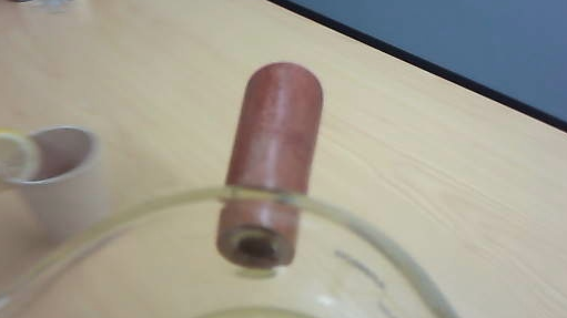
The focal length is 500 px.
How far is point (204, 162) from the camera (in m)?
0.548
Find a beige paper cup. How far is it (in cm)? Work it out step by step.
Location: (66, 195)
Opposite edges: (40, 131), (87, 226)
Apparent size = √((87 - 40)² + (226 - 131)²) = 106 px
Physical size ≈ 9.1 cm
Depth = focal length · physical size / apparent size = 500 · 9.1 / 106 = 42.9 cm
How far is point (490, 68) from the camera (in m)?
1.868
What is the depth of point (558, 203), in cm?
49.9
